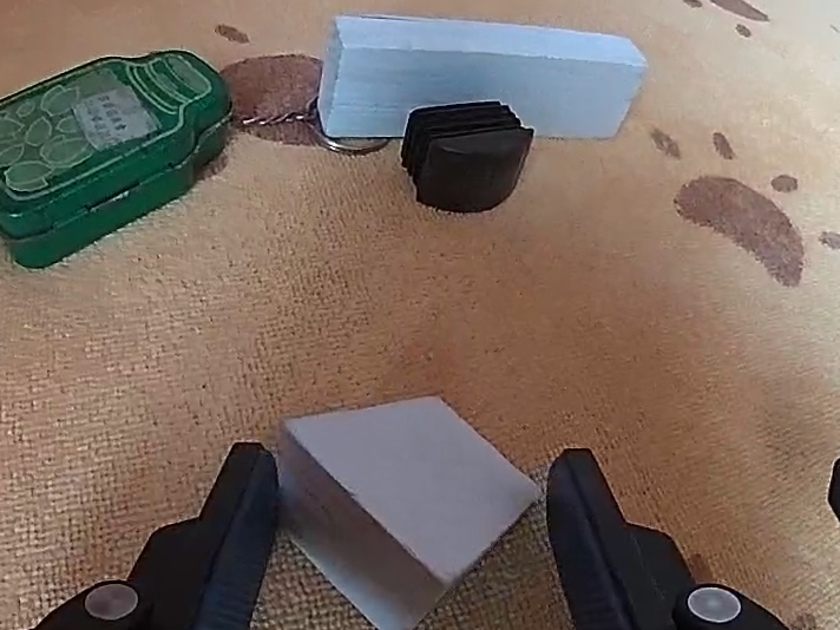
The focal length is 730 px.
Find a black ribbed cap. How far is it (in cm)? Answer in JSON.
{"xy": [464, 157], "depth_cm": 16.8}
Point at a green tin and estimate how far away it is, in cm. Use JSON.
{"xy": [94, 155], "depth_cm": 14.6}
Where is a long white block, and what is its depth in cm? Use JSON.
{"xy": [476, 74], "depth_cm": 18.3}
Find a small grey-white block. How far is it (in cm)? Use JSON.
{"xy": [407, 514], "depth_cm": 10.5}
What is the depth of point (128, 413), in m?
0.129
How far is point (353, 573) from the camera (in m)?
0.110
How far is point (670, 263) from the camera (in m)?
0.183
